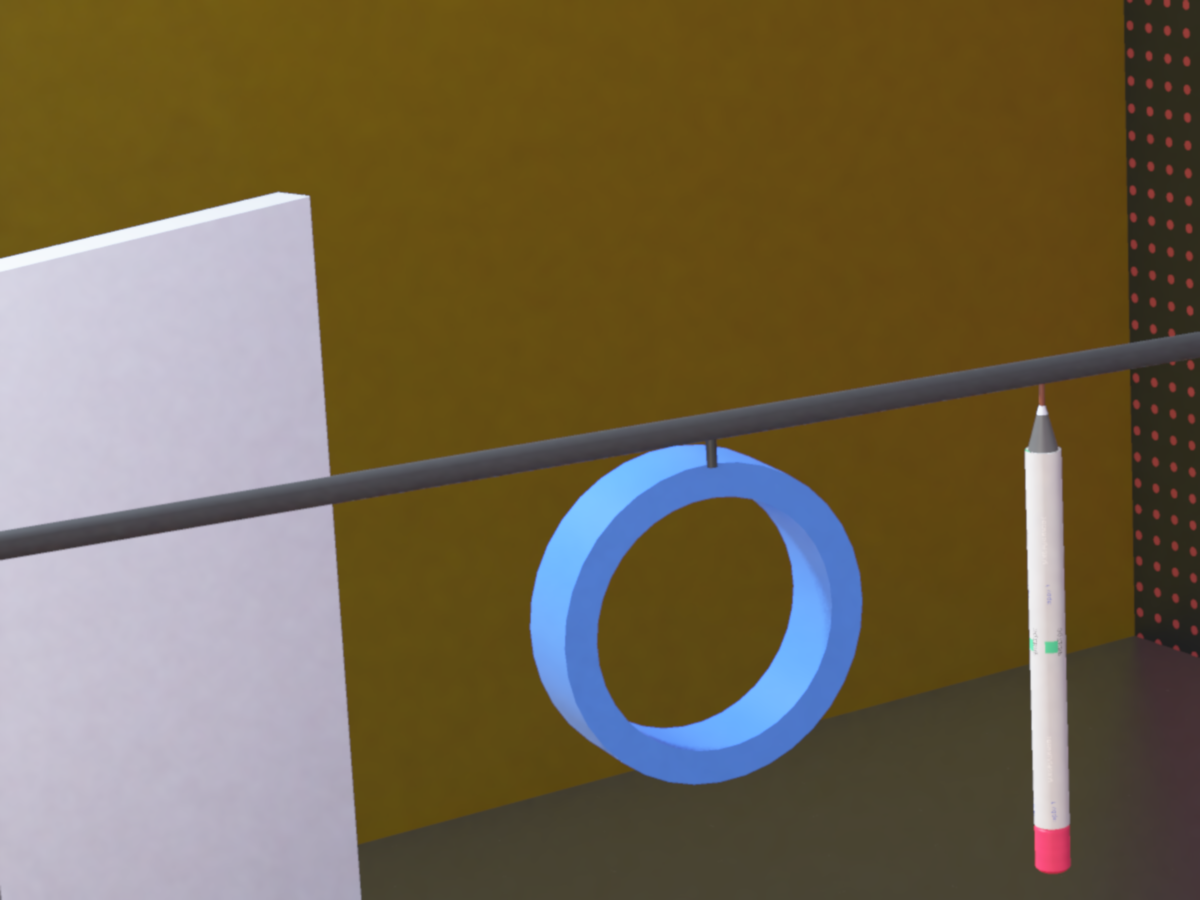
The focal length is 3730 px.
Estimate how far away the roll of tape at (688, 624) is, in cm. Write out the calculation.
Physical size ≈ 9.5 cm
Endpoints: (614, 756), (777, 470)
Size in pixels = √((777 − 614)² + (756 − 470)²) = 329 px
Depth = focal length × physical size / size in pixels = 3730 × 9.5 / 329 = 107.7 cm
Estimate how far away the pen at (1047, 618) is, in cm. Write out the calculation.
Physical size ≈ 14.6 cm
Endpoints: (1042, 406), (1053, 873)
Size in pixels = √((1053 − 1042)² + (873 − 406)²) = 467 px
Depth = focal length × physical size / size in pixels = 3730 × 14.6 / 467 = 116.6 cm
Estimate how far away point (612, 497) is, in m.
1.07
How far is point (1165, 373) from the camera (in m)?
4.99
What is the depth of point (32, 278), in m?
1.55
